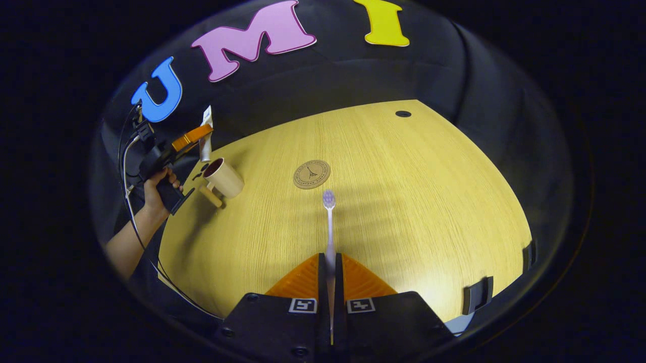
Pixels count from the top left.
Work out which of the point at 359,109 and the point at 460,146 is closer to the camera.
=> the point at 460,146
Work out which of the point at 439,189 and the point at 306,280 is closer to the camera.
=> the point at 306,280
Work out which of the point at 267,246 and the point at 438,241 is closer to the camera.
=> the point at 438,241
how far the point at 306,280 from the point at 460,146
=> 46.5 cm
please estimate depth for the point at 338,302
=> 7.0 cm
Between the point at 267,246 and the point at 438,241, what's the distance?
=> 30.1 cm
